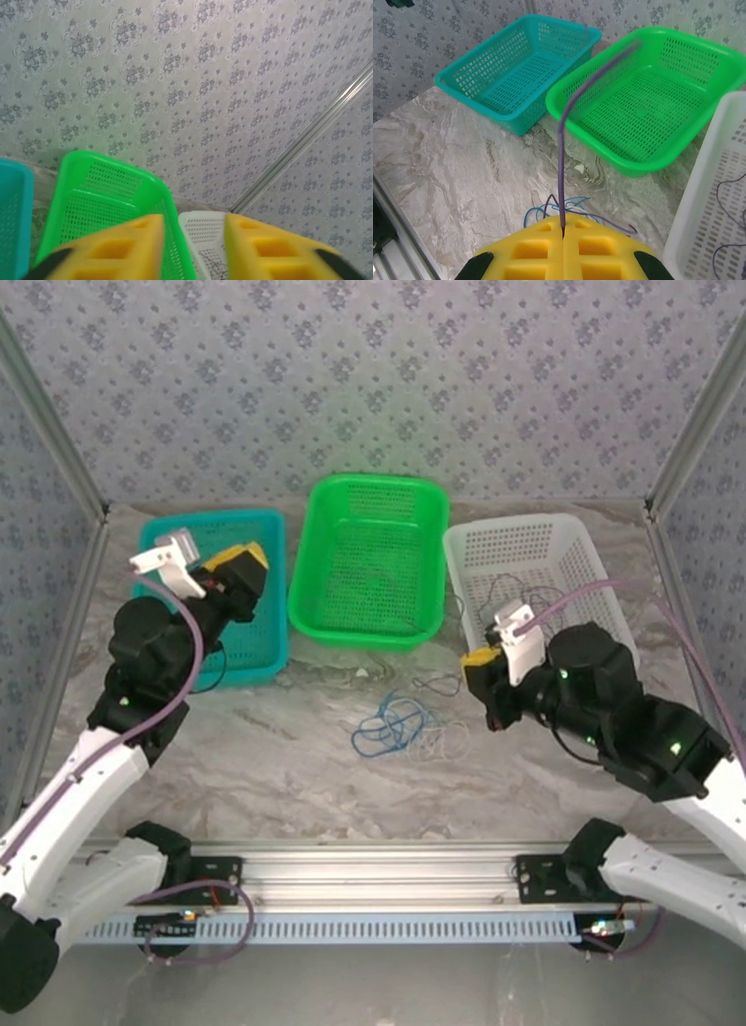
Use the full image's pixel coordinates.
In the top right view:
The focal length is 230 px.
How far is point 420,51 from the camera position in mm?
669

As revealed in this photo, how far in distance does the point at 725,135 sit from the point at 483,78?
573 millimetres

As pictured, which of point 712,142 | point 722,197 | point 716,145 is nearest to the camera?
point 712,142

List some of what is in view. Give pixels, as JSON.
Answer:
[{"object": "purplish cable", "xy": [561, 146]}]

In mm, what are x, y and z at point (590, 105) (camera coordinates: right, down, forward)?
(71, -81, 540)

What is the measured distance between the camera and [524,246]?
0.072 meters

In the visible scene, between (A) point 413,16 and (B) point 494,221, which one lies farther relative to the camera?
(A) point 413,16

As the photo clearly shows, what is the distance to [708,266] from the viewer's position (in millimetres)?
325

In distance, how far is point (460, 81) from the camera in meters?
0.564

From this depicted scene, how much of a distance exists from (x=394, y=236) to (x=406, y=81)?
1.539 feet

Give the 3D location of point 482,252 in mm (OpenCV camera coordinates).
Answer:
(-22, 32, 64)

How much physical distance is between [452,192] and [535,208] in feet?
0.585

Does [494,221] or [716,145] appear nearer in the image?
[716,145]

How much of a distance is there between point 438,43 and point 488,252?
795mm

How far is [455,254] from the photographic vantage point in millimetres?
382

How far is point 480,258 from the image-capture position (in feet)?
0.201

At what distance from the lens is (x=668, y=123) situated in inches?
19.21

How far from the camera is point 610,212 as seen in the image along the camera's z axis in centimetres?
39.5
